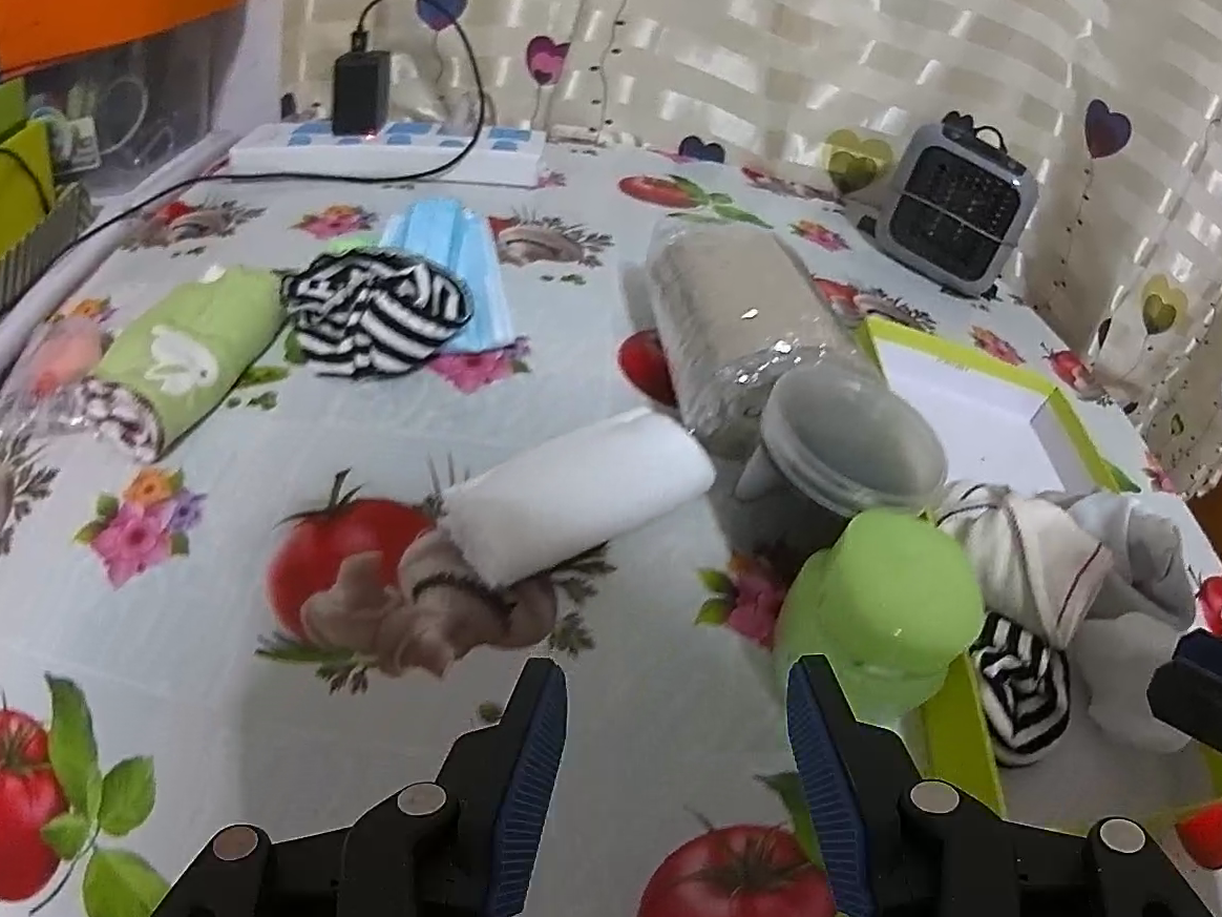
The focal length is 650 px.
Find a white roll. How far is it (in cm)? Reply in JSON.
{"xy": [608, 479], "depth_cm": 23.3}
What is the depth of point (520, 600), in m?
0.21
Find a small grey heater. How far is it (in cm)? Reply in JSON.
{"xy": [957, 204], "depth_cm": 46.0}
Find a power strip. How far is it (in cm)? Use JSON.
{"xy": [287, 147], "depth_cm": 37.0}
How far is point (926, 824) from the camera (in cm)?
7.1
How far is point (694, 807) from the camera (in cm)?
17.8
